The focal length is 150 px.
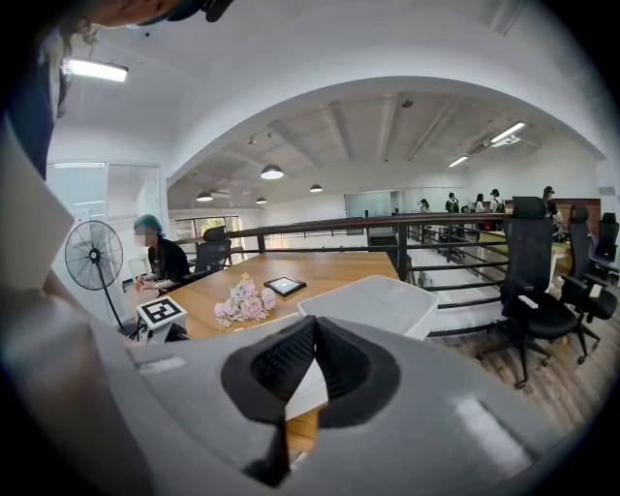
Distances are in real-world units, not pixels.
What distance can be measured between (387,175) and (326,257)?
16.616ft

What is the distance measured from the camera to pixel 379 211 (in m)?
5.258

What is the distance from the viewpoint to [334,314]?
10.57 inches

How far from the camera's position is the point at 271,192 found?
552.7cm

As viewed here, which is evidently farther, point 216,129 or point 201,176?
point 201,176

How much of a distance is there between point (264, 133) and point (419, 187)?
518.3 centimetres

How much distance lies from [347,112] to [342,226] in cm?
323.8

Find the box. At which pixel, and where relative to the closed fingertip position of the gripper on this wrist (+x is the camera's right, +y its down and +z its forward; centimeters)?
[373, 301], offset (13.7, 6.9, 18.2)

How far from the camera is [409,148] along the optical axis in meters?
3.595

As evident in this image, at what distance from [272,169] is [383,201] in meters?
4.177

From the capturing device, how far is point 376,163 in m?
4.466

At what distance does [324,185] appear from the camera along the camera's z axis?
518.3cm

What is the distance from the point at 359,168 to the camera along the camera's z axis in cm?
467.6

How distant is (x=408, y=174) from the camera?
4.328 metres

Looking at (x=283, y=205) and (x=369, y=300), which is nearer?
(x=369, y=300)

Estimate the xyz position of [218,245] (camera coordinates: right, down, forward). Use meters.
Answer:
(-1.017, 0.008, 1.424)

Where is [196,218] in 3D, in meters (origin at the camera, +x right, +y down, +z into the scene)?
(-4.711, -1.070, 4.967)
